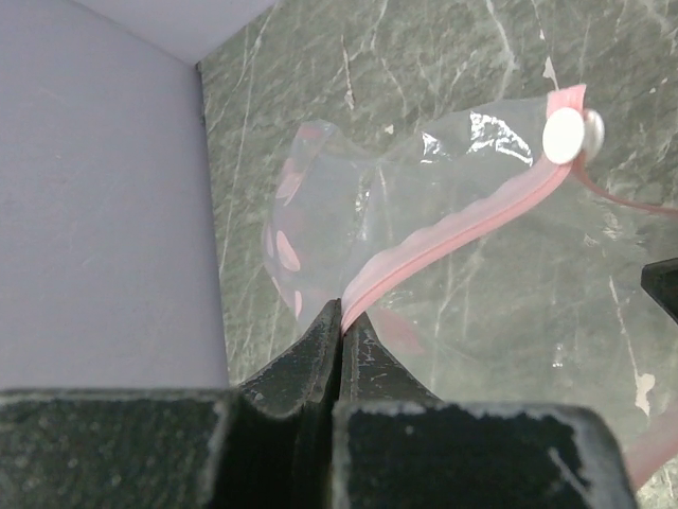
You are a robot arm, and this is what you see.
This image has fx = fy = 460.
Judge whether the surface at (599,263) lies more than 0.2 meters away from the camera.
yes

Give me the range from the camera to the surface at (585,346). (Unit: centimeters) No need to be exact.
approx. 38 centimeters

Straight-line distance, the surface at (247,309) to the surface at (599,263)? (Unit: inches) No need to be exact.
approx. 18 inches

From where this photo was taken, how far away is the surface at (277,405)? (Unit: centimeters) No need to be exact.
approx. 7 centimeters

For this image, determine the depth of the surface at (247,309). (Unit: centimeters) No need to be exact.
approx. 65 centimeters

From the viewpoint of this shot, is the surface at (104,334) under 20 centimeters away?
no

